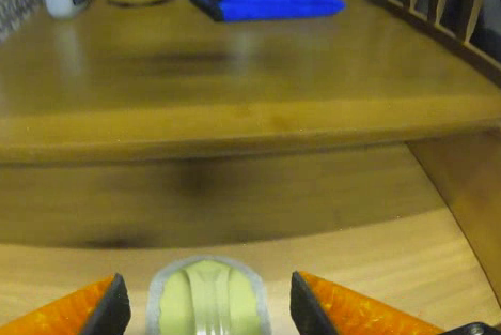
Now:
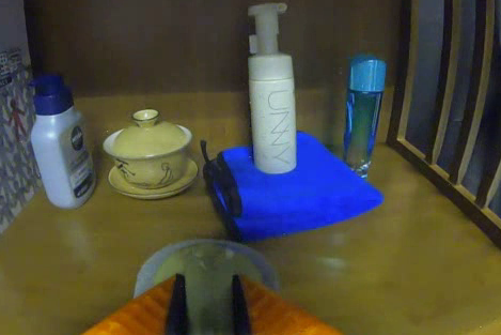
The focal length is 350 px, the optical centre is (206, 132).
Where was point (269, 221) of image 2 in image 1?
[247, 5]
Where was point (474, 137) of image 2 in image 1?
out of view
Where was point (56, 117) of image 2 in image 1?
out of view
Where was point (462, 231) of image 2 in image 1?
[419, 42]
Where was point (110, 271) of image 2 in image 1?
[107, 44]
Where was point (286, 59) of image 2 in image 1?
out of view
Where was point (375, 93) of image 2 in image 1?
out of view
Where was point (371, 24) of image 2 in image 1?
out of view
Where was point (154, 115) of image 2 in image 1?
out of view
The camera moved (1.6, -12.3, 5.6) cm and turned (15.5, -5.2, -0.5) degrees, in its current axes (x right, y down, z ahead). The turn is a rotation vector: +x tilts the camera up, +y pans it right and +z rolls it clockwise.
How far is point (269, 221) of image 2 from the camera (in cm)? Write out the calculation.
In image 1: (247, 5)
Lens distortion: too large to triangulate
Depth ≈ 26.8 cm
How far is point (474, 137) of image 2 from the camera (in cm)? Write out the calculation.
In image 1: out of view, so can't triangulate
Depth ≈ 25.4 cm
